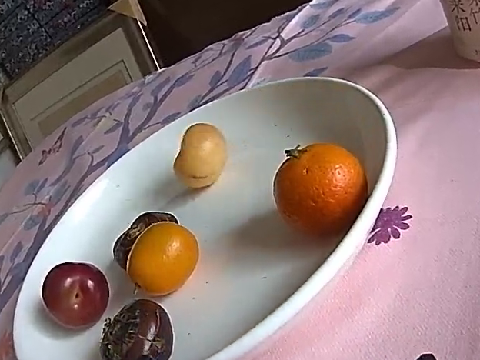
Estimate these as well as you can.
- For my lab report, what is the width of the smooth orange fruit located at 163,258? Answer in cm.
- Approximately 3.4 centimeters.
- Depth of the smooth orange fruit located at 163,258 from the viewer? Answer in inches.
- 9.5 inches or so.
